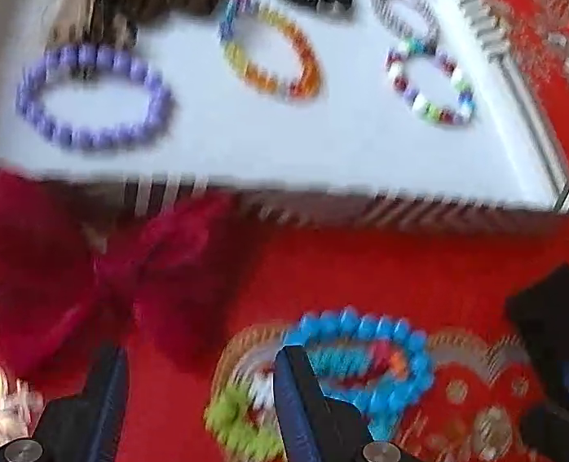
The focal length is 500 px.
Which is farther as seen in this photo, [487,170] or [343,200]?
[487,170]

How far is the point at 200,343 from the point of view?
7.61 inches

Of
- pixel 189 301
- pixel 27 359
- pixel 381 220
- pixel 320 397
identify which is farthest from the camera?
pixel 381 220

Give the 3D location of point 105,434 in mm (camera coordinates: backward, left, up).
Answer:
(-85, 33, -39)

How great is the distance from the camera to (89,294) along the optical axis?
0.17 m

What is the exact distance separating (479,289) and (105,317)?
0.19 m

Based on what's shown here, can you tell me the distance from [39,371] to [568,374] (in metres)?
0.20

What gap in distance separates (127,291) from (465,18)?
12.75 inches

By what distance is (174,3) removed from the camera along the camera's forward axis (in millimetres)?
265

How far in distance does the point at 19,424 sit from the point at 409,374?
162mm

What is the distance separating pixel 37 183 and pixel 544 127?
0.29 metres

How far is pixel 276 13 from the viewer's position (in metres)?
0.29

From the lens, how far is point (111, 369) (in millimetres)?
100

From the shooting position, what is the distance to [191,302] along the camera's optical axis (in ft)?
0.61

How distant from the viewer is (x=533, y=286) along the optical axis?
0.830 ft

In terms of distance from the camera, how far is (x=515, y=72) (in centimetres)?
30.8

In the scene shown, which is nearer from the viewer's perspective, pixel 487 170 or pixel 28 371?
pixel 28 371

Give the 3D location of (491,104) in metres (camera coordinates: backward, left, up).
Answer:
(-0.330, -0.149, 0.088)

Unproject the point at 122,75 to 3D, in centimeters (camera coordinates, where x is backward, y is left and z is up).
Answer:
(-23.9, 8.1, 8.0)

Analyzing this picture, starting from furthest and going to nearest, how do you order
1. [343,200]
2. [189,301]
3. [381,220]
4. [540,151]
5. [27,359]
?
[540,151], [381,220], [343,200], [189,301], [27,359]

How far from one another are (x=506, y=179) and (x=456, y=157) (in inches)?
1.63

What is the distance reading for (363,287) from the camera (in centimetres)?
23.2

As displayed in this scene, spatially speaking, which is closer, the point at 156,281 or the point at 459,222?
the point at 156,281
